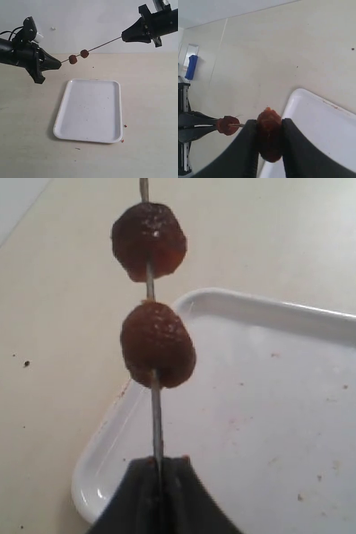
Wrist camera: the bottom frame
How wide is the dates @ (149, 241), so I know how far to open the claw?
Approx. 0.022 metres

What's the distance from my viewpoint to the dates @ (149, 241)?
Approx. 0.132 metres

